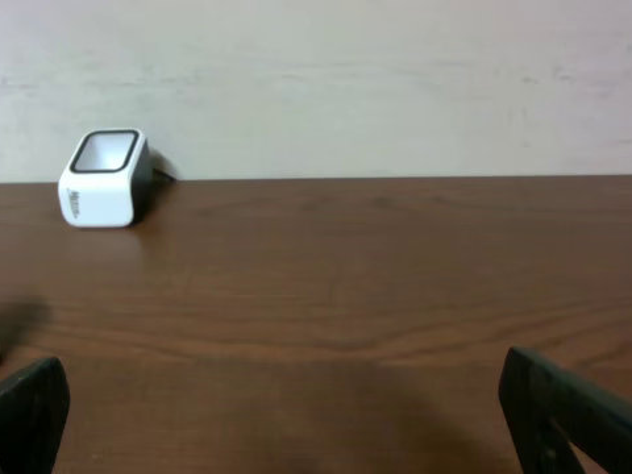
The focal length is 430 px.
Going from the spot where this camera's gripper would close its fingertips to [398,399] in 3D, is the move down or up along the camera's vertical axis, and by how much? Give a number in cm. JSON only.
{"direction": "down", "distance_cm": 7.4}

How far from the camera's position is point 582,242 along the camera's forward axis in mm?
461

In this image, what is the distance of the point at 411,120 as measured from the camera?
1.870ft

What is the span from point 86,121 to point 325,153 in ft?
1.107

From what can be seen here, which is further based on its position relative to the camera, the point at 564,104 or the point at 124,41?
the point at 564,104

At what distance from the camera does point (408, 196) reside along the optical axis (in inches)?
21.93

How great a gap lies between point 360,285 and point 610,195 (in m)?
0.371

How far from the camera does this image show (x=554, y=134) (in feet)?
1.904

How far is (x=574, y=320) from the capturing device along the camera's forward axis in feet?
1.184

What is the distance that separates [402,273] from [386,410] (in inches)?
6.18

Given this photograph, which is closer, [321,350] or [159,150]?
[321,350]

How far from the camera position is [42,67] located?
53.1 centimetres

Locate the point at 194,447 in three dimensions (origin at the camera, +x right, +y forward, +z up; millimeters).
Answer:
(-75, 256, -129)

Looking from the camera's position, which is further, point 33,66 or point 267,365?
point 33,66

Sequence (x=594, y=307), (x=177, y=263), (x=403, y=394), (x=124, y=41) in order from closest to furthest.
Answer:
1. (x=403, y=394)
2. (x=594, y=307)
3. (x=177, y=263)
4. (x=124, y=41)

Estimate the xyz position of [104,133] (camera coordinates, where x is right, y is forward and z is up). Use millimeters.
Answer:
(-271, 524, 133)

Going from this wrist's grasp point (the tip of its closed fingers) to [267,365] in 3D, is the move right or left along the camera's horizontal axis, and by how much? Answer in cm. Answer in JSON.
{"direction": "left", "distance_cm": 2.7}

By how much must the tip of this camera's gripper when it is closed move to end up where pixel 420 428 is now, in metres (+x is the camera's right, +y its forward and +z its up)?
(0.073, 0.178, -0.085)

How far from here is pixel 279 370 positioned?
31.0 cm

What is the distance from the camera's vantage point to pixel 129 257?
1.431ft

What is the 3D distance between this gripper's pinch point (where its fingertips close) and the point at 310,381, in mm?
219

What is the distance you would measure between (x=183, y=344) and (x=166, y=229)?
194 millimetres

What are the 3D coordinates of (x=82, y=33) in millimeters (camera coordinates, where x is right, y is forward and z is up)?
(-295, 511, 258)

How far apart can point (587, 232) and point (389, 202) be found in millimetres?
212

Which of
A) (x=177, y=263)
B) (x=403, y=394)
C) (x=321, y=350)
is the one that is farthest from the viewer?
(x=177, y=263)

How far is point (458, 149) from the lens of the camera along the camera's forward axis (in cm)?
59.0

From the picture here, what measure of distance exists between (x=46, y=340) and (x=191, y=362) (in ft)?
0.420
